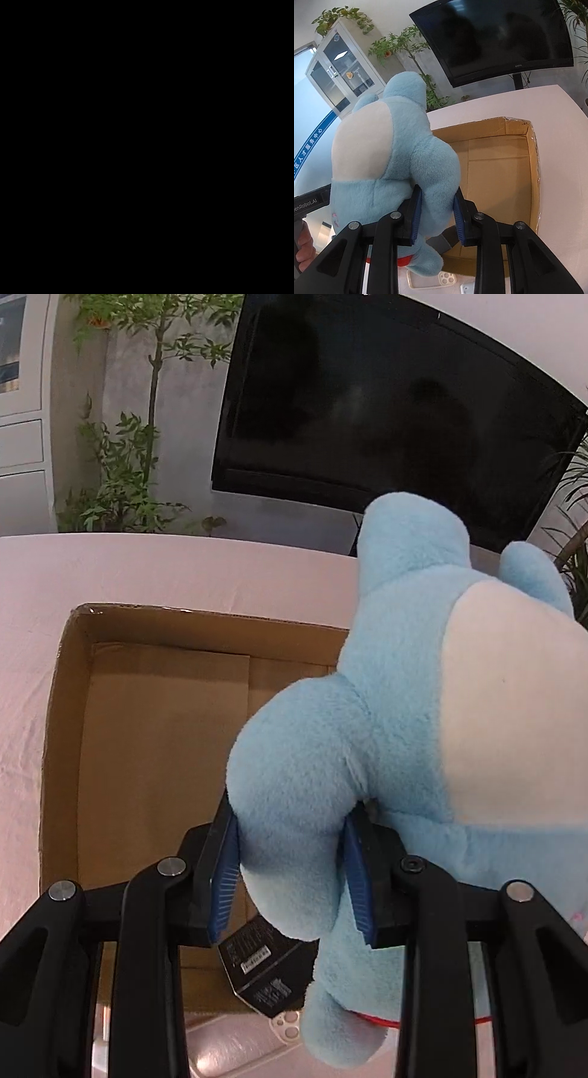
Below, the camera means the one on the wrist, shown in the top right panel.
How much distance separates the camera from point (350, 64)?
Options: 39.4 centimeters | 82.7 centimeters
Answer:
82.7 centimeters
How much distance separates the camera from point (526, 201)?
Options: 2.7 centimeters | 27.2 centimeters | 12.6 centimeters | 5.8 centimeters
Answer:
27.2 centimeters
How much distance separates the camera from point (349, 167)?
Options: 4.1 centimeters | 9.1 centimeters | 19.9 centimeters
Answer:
9.1 centimeters
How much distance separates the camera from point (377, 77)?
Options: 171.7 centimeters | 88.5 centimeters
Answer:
88.5 centimeters
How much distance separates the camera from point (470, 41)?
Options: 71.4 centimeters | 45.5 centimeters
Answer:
71.4 centimeters
